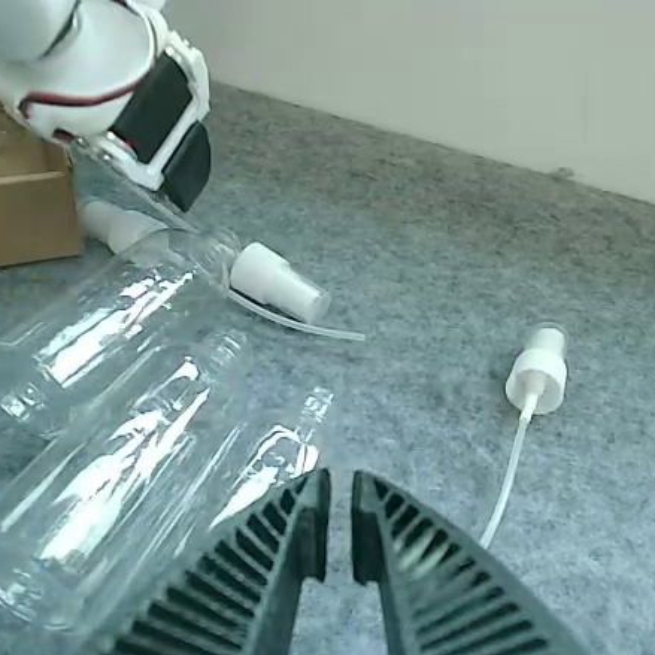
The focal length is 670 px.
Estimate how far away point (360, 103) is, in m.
0.436
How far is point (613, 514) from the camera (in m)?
0.247
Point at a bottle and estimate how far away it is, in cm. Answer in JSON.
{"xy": [152, 294], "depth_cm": 28.0}
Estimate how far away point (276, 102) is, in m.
0.439
